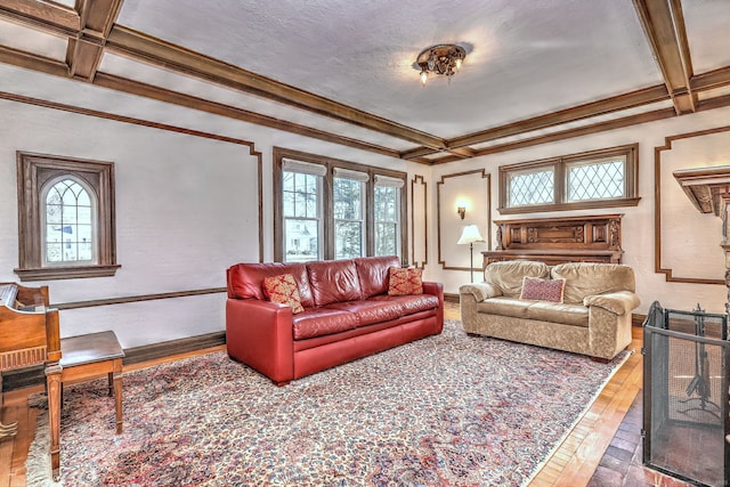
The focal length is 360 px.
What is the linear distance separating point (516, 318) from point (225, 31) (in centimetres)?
368

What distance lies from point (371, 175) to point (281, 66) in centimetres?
291

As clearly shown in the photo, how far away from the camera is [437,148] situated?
5590 mm

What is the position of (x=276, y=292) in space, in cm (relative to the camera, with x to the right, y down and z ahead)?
(-82, 45, 335)

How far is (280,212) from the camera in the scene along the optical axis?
15.4 feet

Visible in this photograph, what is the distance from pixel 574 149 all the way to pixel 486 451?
447 cm

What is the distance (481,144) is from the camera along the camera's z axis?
5.54m

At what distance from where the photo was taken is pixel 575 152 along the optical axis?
499 centimetres

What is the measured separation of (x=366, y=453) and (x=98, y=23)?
3021 millimetres

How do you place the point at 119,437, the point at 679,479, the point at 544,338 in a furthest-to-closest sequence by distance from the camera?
the point at 544,338
the point at 119,437
the point at 679,479

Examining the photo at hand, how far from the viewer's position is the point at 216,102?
378 centimetres

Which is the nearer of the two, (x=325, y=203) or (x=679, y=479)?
(x=679, y=479)

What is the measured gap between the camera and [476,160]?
6.09 metres

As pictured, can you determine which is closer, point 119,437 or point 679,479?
point 679,479

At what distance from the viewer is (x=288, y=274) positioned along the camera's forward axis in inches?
143

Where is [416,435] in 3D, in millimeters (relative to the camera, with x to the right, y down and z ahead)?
(305, 1125, 2129)

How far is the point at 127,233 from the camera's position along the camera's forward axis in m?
3.53

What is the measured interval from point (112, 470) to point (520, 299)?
3805mm

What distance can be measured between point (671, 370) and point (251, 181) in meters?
4.15

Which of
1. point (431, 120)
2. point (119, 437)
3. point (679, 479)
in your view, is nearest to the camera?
point (679, 479)

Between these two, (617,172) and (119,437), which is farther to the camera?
(617,172)

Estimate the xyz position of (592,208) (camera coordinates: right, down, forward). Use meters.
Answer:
(3.04, -0.47, 4.85)

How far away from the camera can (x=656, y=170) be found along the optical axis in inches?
171
